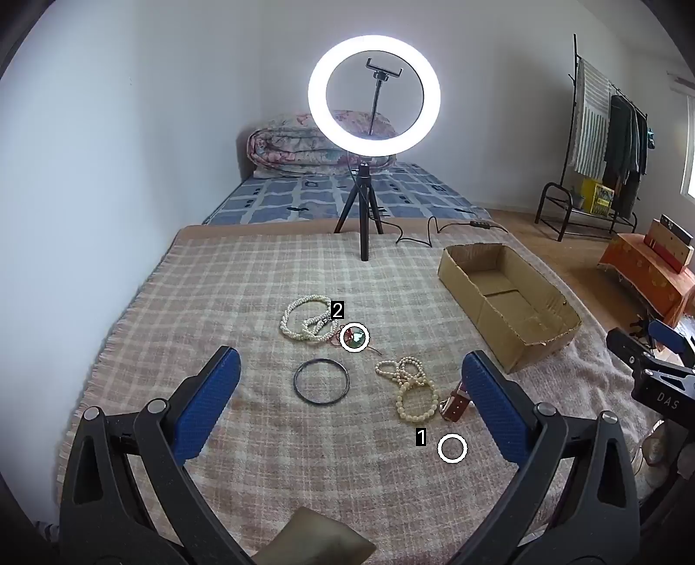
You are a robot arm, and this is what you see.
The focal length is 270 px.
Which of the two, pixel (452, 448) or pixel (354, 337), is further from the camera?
pixel (354, 337)

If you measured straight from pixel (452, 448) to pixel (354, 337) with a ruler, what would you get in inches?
8.1

